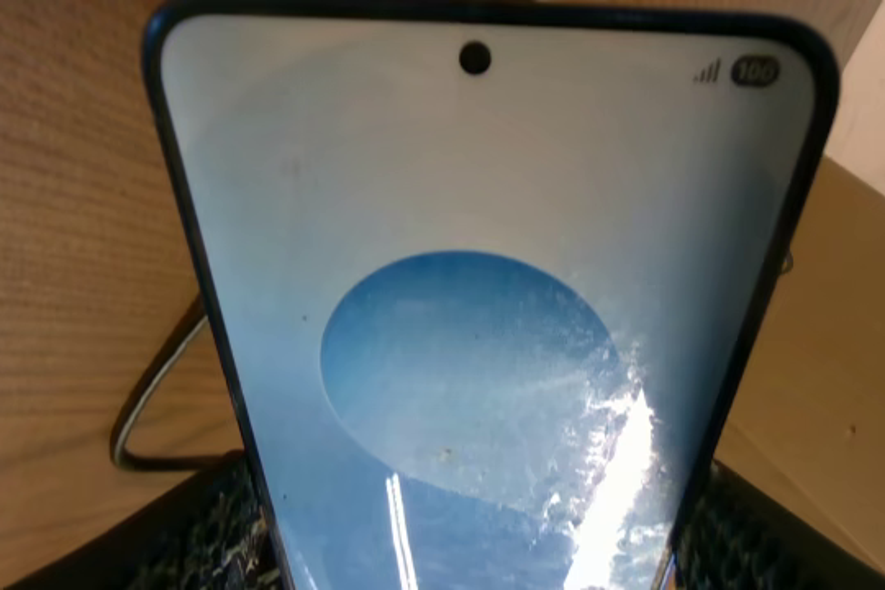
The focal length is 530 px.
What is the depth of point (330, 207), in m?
0.065
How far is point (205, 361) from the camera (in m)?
0.202
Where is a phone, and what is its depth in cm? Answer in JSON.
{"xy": [492, 182], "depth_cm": 6.3}
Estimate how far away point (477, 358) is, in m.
0.075
